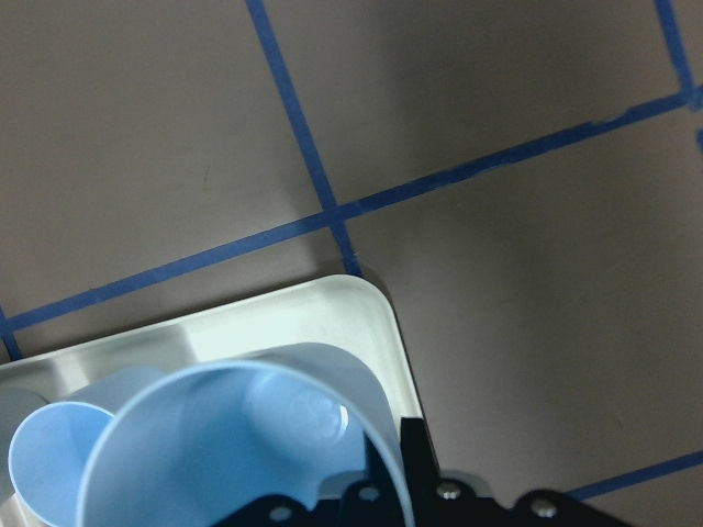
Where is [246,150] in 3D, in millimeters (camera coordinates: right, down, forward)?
(-77, -77, 346)

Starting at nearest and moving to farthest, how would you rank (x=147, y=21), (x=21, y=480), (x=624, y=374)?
(x=21, y=480) → (x=147, y=21) → (x=624, y=374)

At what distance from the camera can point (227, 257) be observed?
1.173ft

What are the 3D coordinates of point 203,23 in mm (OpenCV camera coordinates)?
(-102, -157, 333)

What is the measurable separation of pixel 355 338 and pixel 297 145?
0.139 m

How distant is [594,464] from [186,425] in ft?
1.019

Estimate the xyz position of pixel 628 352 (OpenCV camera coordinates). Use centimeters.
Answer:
(18.8, 6.2, 36.0)

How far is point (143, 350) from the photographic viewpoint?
36.9 cm

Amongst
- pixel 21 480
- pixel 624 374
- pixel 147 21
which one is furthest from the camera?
pixel 624 374

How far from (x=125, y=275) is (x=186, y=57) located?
0.155 meters

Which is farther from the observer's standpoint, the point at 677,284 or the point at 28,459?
the point at 677,284

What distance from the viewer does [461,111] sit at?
0.337m

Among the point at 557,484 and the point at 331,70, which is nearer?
the point at 331,70

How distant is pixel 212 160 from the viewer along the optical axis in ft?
1.142

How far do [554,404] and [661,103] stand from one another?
0.215 meters

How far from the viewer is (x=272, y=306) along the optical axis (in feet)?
1.178

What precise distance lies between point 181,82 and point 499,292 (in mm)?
256

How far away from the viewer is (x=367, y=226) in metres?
0.352

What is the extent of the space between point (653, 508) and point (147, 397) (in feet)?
1.246

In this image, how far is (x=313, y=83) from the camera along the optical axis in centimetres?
33.7

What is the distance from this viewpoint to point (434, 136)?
340 millimetres

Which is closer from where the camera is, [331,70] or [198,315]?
[331,70]

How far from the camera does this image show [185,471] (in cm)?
19.3
